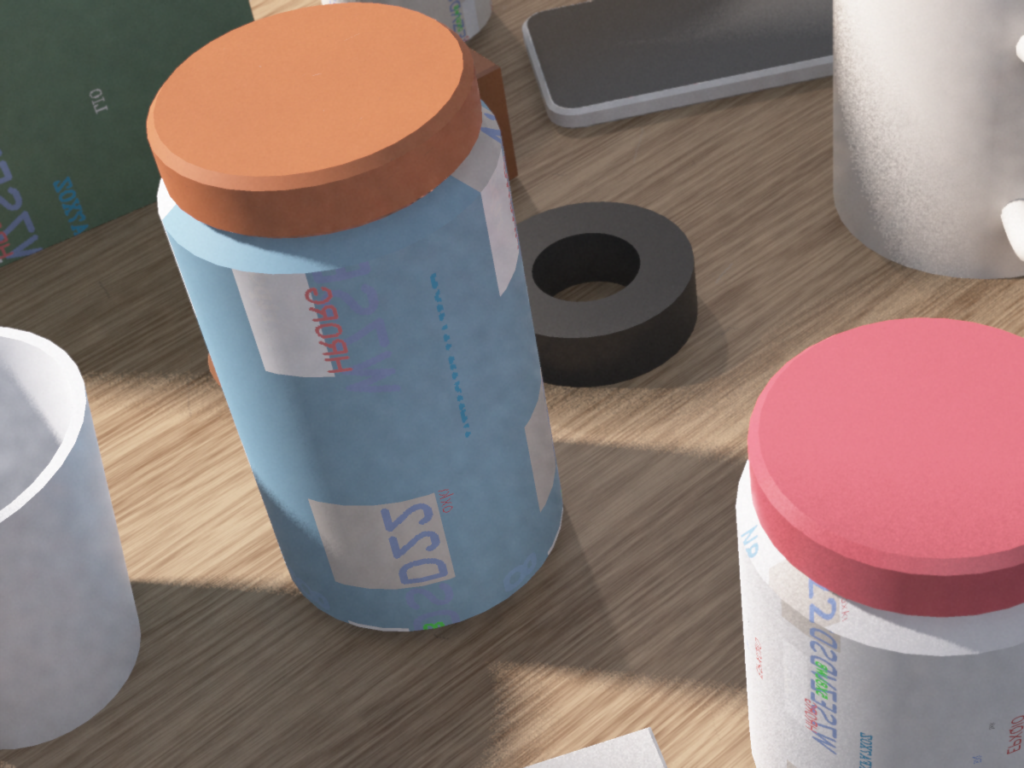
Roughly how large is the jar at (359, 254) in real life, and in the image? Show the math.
True span ≈ 14.9 cm
Edge pixels: (273, 15), (487, 609)
Span in the image = √((487 - 273)² + (609 - 15)²) = 631 px
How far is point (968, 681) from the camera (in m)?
0.273
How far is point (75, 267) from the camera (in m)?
0.526
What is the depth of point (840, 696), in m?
0.287
